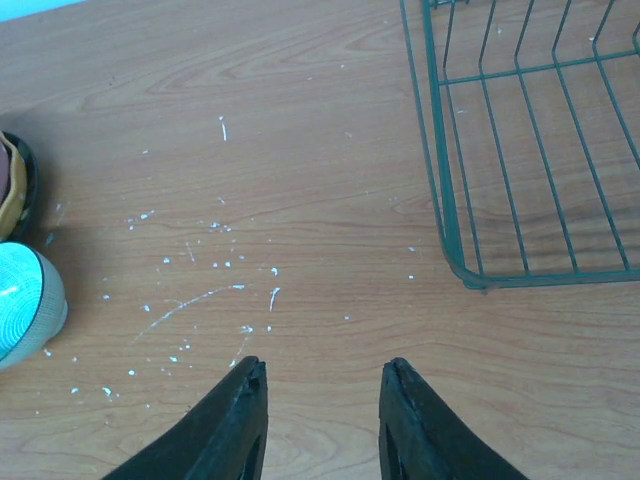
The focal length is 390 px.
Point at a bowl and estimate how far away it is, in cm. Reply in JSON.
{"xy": [30, 294], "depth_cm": 36.5}
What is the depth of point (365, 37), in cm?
40.8
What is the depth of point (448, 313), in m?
0.290
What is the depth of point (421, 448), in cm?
6.0
